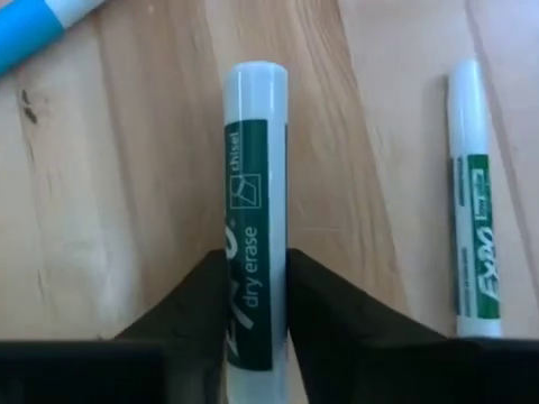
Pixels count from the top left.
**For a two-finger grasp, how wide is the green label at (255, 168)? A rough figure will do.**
About 1 centimeter, judging by the image.

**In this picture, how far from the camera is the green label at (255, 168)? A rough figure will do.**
Close to 9 centimeters.

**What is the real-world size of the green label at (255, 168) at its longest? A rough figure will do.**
Around 6 centimeters long.

